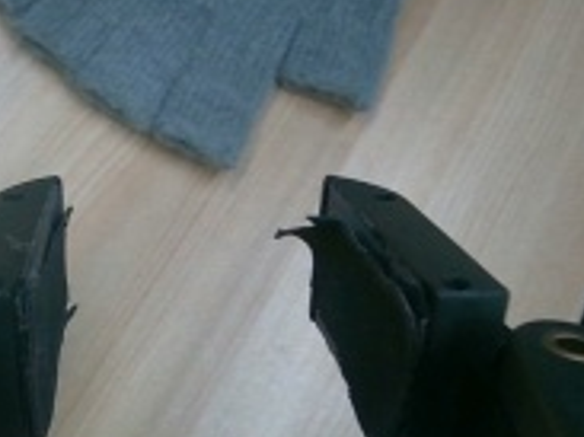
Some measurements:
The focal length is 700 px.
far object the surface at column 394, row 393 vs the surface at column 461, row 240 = the surface at column 461, row 240
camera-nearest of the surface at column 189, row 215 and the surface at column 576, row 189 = the surface at column 189, row 215
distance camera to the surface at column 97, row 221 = 176 mm
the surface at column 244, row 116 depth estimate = 196 mm
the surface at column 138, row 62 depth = 189 mm
